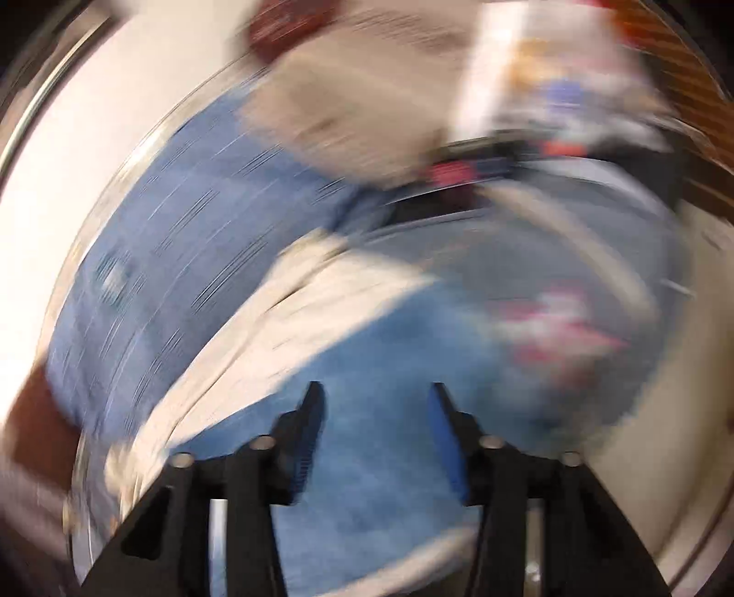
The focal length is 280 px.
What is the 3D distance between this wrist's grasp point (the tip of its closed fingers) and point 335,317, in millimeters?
169

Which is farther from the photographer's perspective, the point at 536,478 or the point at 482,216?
the point at 482,216

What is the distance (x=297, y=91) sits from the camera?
0.302 meters

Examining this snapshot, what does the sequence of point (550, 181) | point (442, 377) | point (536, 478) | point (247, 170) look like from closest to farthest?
point (536, 478), point (442, 377), point (550, 181), point (247, 170)

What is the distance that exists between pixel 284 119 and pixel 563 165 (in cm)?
39.1

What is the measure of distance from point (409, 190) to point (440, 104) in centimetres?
14.7

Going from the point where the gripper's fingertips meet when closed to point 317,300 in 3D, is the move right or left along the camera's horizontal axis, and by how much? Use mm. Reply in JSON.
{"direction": "left", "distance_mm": 62}

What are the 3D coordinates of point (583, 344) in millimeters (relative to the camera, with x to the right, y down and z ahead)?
(163, 25, 169)

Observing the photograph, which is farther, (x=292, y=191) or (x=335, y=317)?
(x=292, y=191)

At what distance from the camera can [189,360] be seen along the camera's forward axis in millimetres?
526

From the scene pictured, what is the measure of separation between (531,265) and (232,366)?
0.389 meters

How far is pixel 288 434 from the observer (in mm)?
82

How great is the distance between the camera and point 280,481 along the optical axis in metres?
0.065

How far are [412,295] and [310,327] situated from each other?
124 mm

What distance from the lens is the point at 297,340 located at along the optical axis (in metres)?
0.308

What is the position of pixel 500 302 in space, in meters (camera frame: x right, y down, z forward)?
(0.114, -0.008, 0.227)

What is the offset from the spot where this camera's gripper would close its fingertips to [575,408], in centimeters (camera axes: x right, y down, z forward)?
(14.1, 3.1, 1.9)

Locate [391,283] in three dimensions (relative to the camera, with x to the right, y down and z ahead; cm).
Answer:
(2.1, -2.7, 27.4)

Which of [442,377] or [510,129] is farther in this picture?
[510,129]

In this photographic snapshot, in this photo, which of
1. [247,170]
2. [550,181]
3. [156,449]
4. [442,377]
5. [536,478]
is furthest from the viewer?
[247,170]

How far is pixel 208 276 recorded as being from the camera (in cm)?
50.1

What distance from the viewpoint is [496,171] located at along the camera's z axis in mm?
319

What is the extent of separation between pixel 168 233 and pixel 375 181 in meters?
0.433

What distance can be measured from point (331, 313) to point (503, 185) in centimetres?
26.6

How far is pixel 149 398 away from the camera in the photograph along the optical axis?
516mm

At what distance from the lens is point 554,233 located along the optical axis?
23.3 cm

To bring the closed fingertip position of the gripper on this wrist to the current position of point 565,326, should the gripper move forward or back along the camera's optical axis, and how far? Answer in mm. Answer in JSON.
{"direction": "forward", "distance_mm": 55}
